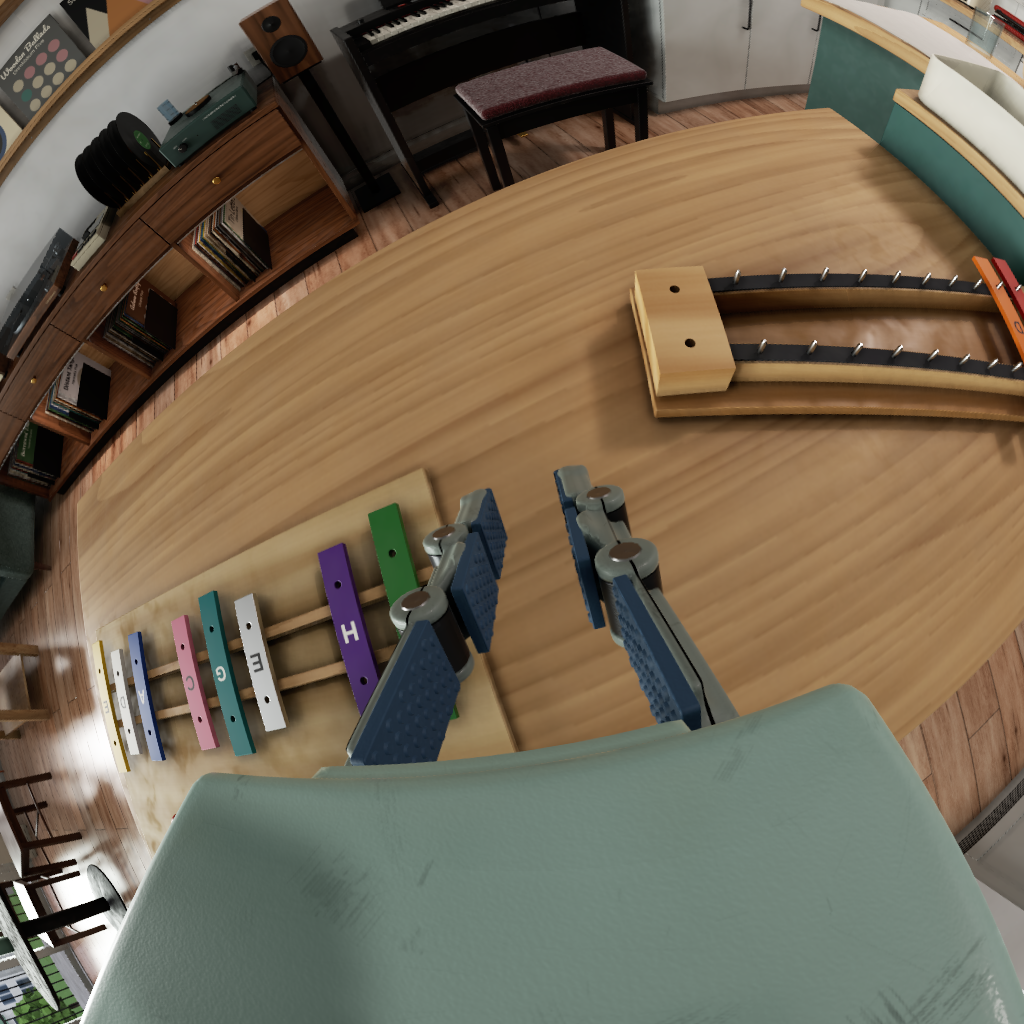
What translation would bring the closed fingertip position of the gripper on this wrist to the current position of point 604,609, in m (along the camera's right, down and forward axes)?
(0.050, 0.055, 0.104)

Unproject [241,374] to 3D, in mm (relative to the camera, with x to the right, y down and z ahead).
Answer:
(-275, -140, 394)

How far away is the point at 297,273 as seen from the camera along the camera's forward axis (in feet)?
5.19

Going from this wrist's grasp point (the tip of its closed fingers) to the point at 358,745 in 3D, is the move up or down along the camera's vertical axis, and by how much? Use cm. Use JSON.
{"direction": "down", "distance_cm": 3.8}

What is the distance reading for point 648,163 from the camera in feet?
1.15

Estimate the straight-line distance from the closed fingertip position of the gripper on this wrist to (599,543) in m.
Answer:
0.05

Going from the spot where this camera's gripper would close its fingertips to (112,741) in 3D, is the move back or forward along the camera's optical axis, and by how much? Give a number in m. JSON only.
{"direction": "forward", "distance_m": 0.144}

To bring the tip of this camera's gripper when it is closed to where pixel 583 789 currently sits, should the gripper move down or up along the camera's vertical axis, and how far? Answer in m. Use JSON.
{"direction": "down", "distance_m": 0.022}

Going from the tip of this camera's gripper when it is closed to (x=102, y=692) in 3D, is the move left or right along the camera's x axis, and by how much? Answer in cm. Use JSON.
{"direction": "left", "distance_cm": 45.4}

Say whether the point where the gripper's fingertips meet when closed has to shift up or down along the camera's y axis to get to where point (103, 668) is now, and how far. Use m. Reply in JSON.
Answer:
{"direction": "down", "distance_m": 0.164}

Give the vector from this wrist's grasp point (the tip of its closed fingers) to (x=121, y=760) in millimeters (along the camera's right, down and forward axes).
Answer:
(-420, 257, 136)

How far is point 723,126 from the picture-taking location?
348 millimetres

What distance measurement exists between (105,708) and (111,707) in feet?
0.05

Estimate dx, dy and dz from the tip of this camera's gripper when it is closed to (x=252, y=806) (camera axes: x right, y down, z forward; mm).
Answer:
(-40, 33, -126)

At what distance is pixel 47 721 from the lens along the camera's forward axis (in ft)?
4.90

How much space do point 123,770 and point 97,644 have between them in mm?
141

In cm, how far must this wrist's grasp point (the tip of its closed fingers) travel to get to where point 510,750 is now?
16.8

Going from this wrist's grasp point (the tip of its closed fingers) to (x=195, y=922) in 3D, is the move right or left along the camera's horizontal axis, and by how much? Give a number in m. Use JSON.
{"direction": "left", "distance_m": 0.042}

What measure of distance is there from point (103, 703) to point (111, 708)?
1.9 centimetres

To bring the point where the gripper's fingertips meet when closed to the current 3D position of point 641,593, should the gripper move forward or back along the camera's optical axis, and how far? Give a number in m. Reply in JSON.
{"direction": "back", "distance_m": 0.076}
